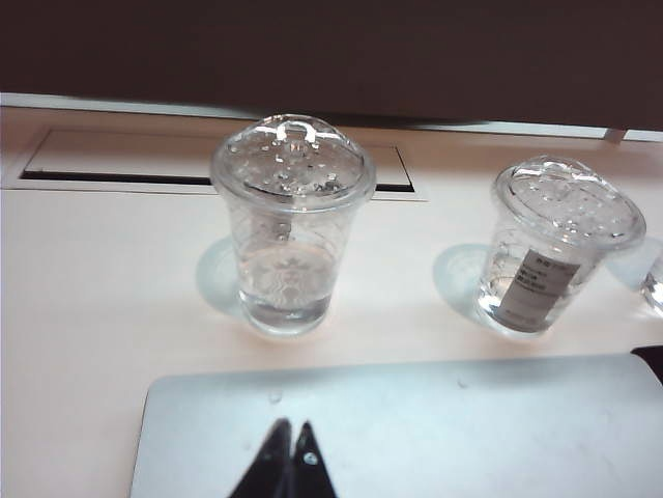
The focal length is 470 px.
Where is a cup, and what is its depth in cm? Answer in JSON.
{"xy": [291, 222], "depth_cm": 25.4}
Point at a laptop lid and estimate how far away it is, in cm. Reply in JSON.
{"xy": [414, 425], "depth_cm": 26.9}
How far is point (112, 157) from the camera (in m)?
0.47
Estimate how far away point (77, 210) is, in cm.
40.7
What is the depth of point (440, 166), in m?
0.54
